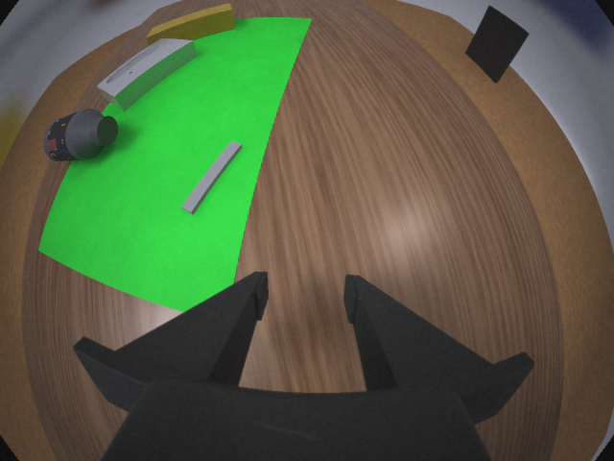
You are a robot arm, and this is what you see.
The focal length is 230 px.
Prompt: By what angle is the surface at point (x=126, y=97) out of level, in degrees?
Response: 90°

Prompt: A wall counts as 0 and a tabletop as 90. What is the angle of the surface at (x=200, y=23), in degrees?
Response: 1°

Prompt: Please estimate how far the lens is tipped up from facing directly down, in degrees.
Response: 20°

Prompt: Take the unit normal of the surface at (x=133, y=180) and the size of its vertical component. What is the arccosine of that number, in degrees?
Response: 0°

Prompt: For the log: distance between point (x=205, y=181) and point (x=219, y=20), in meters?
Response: 0.321 m

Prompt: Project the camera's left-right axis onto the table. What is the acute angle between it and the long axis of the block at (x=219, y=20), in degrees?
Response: 18°

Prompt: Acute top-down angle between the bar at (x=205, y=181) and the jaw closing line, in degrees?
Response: 65°

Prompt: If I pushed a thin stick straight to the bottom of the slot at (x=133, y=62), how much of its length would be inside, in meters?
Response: 0.005 m

